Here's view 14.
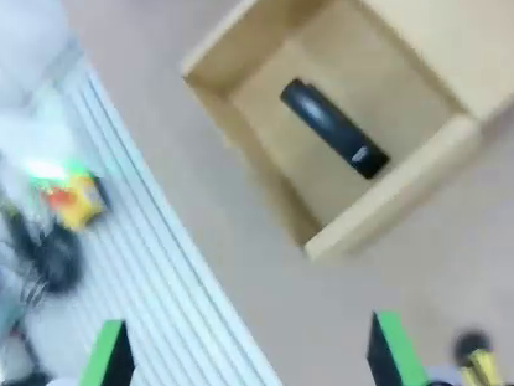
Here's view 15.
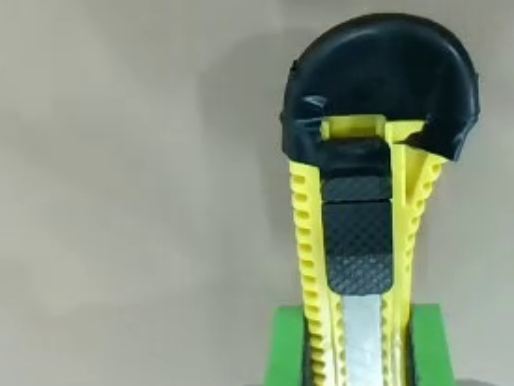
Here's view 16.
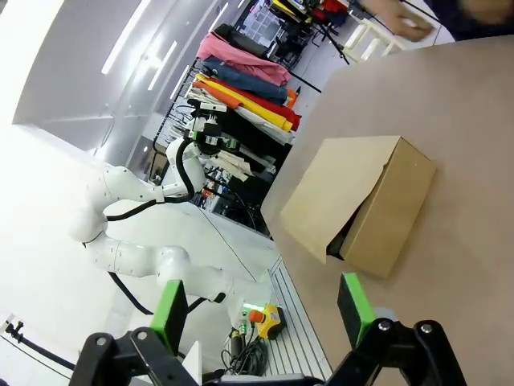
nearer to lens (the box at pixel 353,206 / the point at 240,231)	the box at pixel 353,206
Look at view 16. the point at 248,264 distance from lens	203 cm
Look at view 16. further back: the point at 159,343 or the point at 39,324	the point at 39,324
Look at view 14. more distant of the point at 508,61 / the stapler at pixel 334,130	the stapler at pixel 334,130
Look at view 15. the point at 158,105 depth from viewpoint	17 cm
